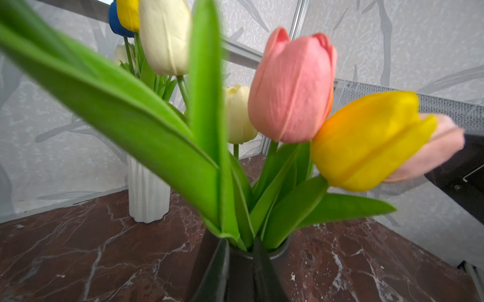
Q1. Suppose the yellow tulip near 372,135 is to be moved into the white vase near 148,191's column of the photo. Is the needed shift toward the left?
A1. yes

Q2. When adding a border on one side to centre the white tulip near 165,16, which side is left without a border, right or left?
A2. right

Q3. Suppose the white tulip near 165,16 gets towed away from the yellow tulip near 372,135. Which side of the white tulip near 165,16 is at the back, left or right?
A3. right

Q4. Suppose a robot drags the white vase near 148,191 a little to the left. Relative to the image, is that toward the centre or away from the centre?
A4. away from the centre

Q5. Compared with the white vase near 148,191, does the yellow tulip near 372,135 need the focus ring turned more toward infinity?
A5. no

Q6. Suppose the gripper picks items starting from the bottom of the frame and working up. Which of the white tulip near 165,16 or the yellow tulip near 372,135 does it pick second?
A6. the white tulip

